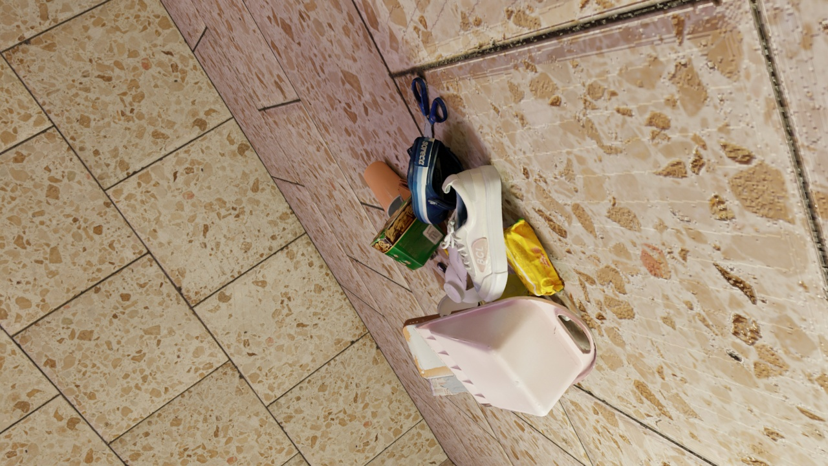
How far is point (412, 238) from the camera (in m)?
1.093
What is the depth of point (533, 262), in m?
0.913
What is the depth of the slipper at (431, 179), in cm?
99.3
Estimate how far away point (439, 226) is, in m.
1.173
